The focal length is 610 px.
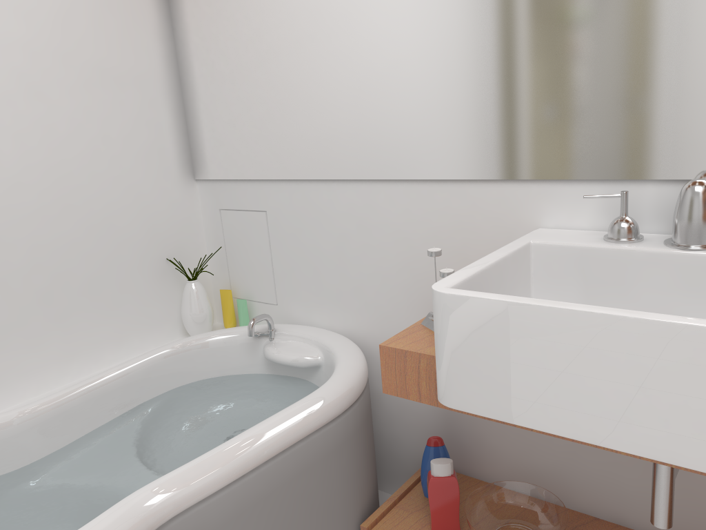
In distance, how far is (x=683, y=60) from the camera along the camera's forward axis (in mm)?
1214

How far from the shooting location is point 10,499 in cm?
142

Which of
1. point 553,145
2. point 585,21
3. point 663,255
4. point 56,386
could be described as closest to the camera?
point 663,255

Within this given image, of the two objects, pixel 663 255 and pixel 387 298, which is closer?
pixel 663 255

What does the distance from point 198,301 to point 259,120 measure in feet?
2.18

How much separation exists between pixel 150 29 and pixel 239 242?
30.1 inches

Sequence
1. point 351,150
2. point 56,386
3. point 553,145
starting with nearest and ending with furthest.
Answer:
point 553,145
point 351,150
point 56,386

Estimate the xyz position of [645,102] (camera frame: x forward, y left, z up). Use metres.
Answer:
(1.27, -0.61, 0.34)

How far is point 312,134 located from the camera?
184 centimetres

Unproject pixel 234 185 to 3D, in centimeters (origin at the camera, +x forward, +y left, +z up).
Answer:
(212, 41, 27)

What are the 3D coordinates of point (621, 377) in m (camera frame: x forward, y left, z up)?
(0.90, -0.39, -0.17)

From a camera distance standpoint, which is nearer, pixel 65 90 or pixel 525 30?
pixel 525 30

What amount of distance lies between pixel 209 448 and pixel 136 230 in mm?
846

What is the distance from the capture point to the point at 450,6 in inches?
58.2

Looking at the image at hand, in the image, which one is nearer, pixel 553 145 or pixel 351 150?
pixel 553 145

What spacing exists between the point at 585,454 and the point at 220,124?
1.50 meters

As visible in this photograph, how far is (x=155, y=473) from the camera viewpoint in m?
1.48

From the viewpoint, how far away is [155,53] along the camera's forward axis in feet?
6.74

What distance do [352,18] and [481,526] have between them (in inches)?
54.0

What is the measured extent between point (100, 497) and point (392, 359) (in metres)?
0.74

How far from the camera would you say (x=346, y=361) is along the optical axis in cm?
170

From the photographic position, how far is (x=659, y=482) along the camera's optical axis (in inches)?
47.3

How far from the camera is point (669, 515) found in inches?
47.7
